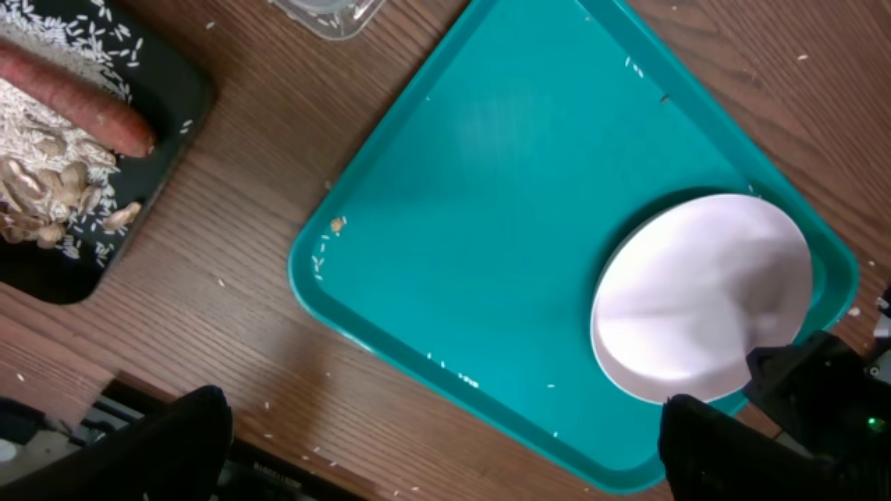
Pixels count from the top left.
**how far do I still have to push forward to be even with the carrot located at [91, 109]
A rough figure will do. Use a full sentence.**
Ignoring sideways offset, the carrot located at [91, 109] is ahead of the fingertips along the approach axis by 20 cm.

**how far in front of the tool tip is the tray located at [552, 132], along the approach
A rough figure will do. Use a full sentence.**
The tray located at [552, 132] lies ahead of the gripper tips, along the gripper axis, by 26 cm.

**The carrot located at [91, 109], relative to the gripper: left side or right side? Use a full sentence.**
Aligning the TCP with the carrot located at [91, 109] requires a shift to the left.

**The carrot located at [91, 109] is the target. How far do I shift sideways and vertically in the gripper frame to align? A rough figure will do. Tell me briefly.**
Go 21 cm to the left and 3 cm up.

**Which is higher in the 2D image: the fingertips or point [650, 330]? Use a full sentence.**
In the 2D image, point [650, 330] appears higher than the fingertips.

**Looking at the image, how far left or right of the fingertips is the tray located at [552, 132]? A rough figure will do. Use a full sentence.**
The arm's lateral step to align the jaws with the tray located at [552, 132] is 8 cm to the right.

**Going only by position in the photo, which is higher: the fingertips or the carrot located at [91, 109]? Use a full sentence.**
The carrot located at [91, 109] is higher in the photo.

